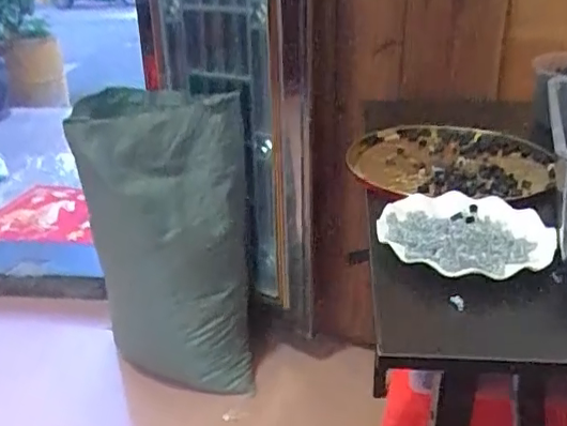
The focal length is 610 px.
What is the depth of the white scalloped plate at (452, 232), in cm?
67.8
